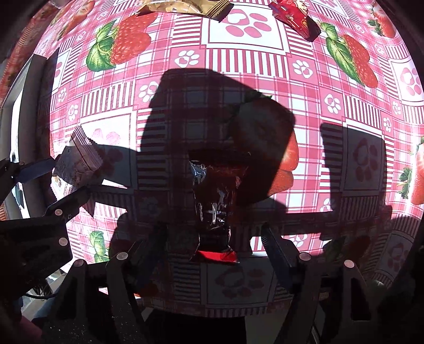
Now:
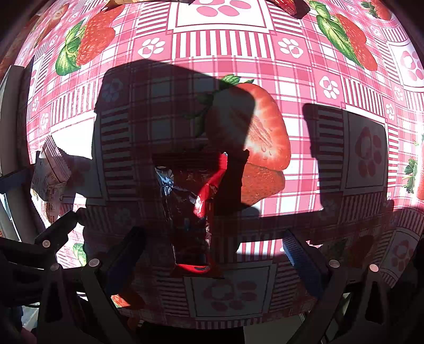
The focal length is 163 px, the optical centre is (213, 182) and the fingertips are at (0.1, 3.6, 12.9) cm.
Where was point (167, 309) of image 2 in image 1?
[179, 297]
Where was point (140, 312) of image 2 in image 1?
[151, 300]
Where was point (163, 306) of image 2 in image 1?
[175, 293]
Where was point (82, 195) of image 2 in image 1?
[109, 184]
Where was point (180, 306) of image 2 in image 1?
[192, 292]
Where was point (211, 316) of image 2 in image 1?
[220, 303]
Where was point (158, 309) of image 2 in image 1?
[170, 296]
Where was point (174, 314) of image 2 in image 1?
[185, 302]
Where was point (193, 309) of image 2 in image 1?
[204, 297]
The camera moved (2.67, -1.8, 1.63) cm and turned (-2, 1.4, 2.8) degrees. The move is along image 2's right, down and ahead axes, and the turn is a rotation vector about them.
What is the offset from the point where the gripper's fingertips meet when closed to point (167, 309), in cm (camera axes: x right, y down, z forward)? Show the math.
Match in image 1: (179, 297)
Lens distortion: too large to triangulate
Estimated depth ≈ 14.4 cm
Right of the camera ≈ -5.4 cm
Down from the camera ≈ 15.3 cm
From the fingertips = (right, down, depth) - fingertips = (-5.4, 15.3, 14.4) - (0.1, 3.6, 12.9) = (-5.5, 11.7, 1.5) cm
Between the fingers? no
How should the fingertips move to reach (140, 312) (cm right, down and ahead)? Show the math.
Match in image 1: (151, 300)
Lens distortion: too large to triangulate
Estimated depth ≈ 14.6 cm
Right of the camera ≈ -9.6 cm
Down from the camera ≈ 17.3 cm
From the fingertips = (right, down, depth) - fingertips = (-9.6, 17.3, 14.6) - (0.1, 3.6, 12.9) = (-9.7, 13.7, 1.7) cm
Between the fingers? no
